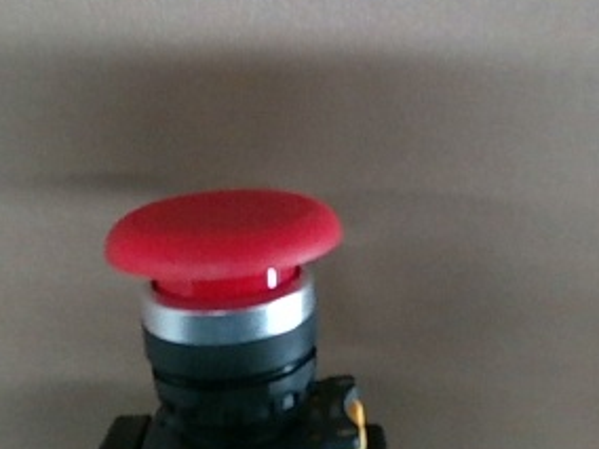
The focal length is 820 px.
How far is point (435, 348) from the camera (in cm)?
18.4
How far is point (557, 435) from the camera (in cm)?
18.9
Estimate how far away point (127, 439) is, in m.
0.15
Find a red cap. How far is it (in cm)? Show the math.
Position in the image: (214, 249)
Opposite edges: (106, 248), (332, 248)
Span in pixels = 332 - 106 = 226 px
True span ~ 3.7 cm
Depth = focal length * true span / span in pixels = 820 * 3.7 / 226 = 13.4 cm
